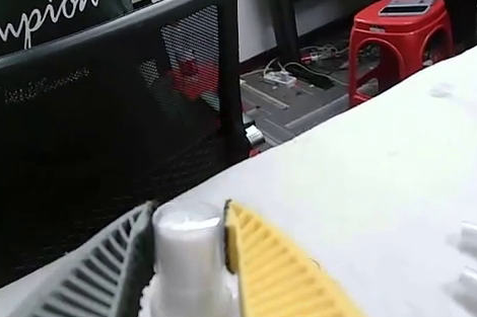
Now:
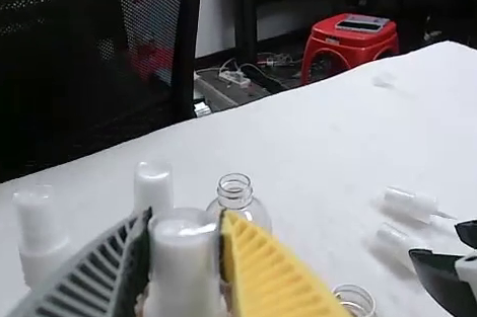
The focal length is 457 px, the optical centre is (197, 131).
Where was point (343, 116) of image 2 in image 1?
[404, 139]
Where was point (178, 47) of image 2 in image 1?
[222, 79]
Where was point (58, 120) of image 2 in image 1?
[116, 167]
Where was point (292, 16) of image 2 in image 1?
[331, 5]
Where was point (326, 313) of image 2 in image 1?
on the gripper
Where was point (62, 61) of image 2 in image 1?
[113, 112]
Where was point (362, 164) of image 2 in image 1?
[432, 194]
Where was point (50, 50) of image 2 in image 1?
[100, 104]
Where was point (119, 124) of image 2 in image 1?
[174, 161]
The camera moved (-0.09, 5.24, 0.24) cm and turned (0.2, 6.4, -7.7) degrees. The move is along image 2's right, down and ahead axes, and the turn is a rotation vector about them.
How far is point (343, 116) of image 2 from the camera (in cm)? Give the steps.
Match in image 1: (404, 139)
Lens distortion: small
Corrected for the turn = (404, 139) rotated by (-0.2, -6.4, 7.7) degrees = (343, 163)
Shift in y = 163 - 116 = 47 px
Pixels from centre = 163 - 131 = 32 px
Depth = (focal length * move down - pixels from centre * move ahead) / shift = (457 * 5.24 - 32 * 0.24) / 47 = (2394.68 - 7.68) / 47 = 2387 / 47 = 50.8 cm
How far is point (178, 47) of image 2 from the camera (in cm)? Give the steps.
Match in image 1: (222, 79)
Lens distortion: small
Corrected for the turn = (222, 79) rotated by (-0.2, -6.4, 7.7) degrees = (178, 81)
Shift in y = 81 - 47 = 34 px
Pixels from centre = 81 - 131 = -50 px
Depth = (focal length * move down - pixels from centre * move ahead) / shift = (457 * 5.24 - (-50) * 0.24) / 34 = (2394.68 - (-12)) / 34 = 2406.68 / 34 = 70.8 cm
